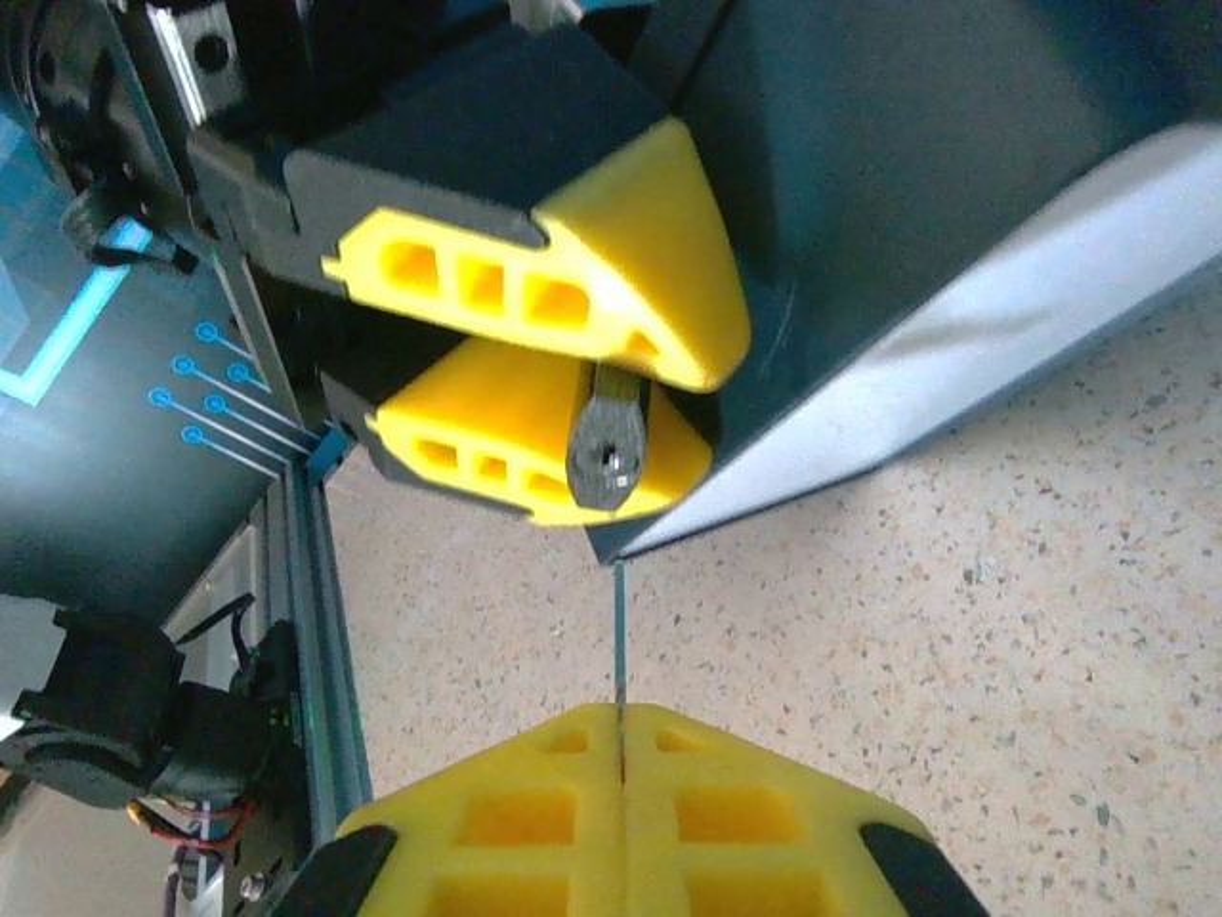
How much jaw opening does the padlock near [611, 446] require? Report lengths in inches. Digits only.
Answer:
0.5
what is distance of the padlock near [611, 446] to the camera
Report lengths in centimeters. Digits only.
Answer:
12.5
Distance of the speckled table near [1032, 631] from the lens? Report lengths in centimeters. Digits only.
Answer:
21.3
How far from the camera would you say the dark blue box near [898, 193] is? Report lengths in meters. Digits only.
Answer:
0.106
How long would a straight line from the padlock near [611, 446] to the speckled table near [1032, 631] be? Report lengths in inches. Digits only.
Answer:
6.2
